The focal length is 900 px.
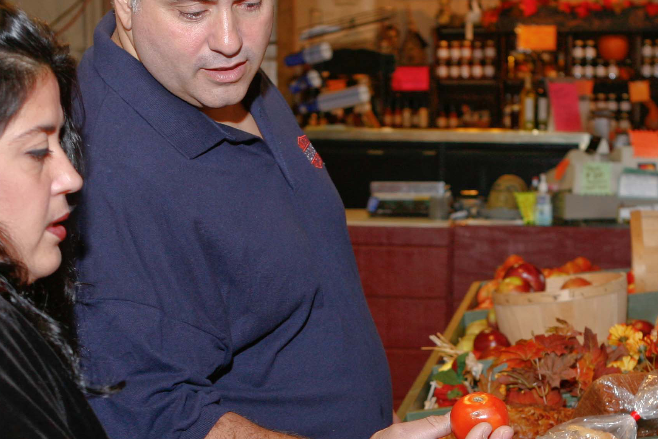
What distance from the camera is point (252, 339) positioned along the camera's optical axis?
4.61 feet

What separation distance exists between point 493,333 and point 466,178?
4252mm

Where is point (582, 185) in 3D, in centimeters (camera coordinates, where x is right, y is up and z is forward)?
(132, 18, 478)

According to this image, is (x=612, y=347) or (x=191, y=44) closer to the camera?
(x=191, y=44)

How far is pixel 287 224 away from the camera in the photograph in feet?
4.83

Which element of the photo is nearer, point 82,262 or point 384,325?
point 82,262

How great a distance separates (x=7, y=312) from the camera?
2.60 feet

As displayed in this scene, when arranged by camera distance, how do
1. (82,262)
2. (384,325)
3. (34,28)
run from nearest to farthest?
1. (34,28)
2. (82,262)
3. (384,325)

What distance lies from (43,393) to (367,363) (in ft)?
2.77

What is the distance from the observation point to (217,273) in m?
1.37

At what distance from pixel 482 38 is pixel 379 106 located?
1.37 m

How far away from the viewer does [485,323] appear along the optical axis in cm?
301

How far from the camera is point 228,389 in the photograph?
1402 millimetres

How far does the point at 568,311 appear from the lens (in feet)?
8.45

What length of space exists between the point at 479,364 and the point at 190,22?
4.85 ft

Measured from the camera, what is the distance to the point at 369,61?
6.73 meters

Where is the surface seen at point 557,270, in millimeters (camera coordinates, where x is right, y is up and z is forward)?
(877, -196, 3517)

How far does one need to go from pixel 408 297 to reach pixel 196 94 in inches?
135

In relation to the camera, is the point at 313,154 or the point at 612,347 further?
the point at 612,347

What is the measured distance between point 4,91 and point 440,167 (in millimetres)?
6169

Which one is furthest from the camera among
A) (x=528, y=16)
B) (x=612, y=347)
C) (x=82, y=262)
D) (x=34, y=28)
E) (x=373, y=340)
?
(x=528, y=16)

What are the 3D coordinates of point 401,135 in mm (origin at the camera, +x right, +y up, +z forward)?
(550, 639, 6942)

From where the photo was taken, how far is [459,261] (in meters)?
4.68
